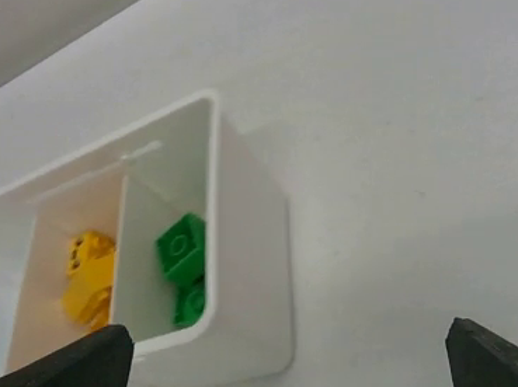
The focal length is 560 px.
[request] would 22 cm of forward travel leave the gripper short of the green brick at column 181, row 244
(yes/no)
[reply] No.
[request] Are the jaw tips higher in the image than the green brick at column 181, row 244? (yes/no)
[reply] No.
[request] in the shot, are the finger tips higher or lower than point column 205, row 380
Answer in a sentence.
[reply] In the shot, the finger tips appear higher than point column 205, row 380.
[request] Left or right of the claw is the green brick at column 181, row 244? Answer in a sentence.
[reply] To line up with the green brick at column 181, row 244, the gripper must shift left.
